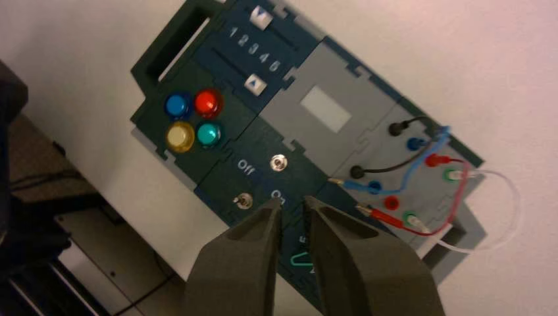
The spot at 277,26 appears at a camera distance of 289 millimeters.
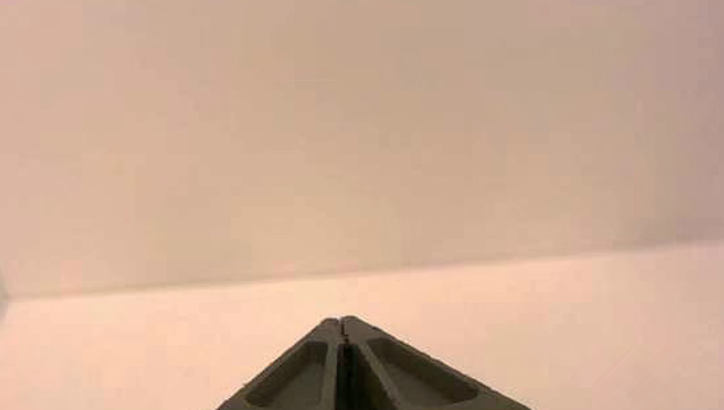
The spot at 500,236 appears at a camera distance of 729 millimeters.
